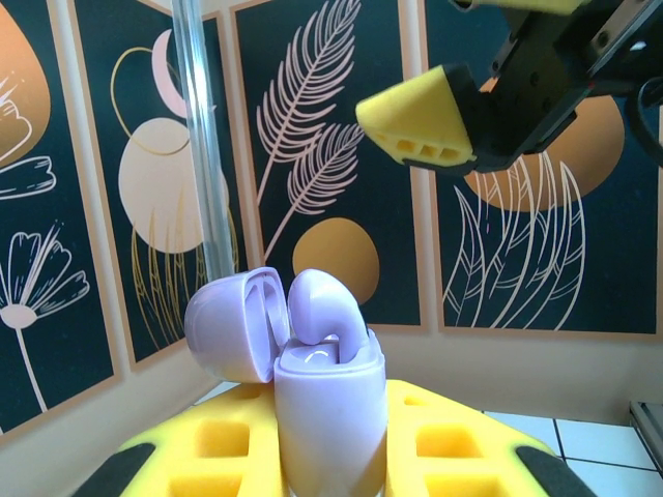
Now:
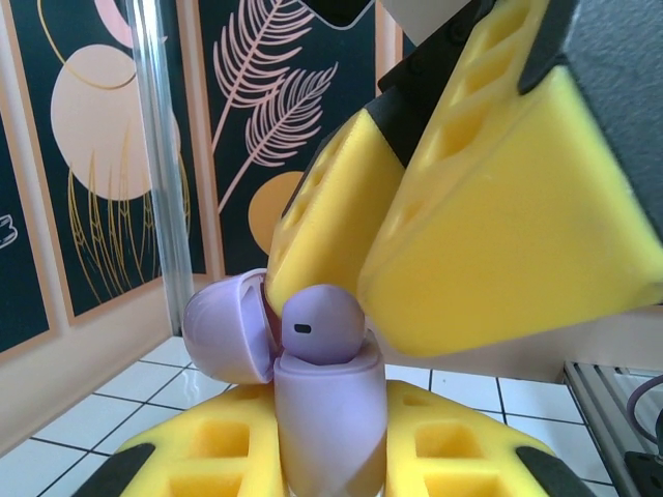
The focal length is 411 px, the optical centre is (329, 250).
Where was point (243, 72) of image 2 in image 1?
[284, 131]
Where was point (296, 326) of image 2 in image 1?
moved
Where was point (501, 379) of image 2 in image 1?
[560, 421]
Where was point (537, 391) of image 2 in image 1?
[600, 434]
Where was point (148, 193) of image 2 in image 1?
[200, 245]
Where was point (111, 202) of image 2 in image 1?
[168, 255]
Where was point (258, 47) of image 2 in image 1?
[296, 107]
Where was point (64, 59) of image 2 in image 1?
[130, 133]
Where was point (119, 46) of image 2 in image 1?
[175, 117]
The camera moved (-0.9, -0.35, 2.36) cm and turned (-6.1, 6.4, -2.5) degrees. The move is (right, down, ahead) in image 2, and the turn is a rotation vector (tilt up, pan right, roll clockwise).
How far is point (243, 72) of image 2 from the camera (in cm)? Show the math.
In image 1: (284, 131)
Lens distortion: small
Without the rotation = (284, 131) rotated by (6.1, -6.4, 2.5) degrees = (241, 76)
Disparity in y = 76 - 72 = 4 px, too small to triangulate
Estimated depth ≈ 71.0 cm
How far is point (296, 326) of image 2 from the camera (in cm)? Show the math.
In image 1: it moved, so can't triangulate
Estimated depth ≈ 7.3 cm
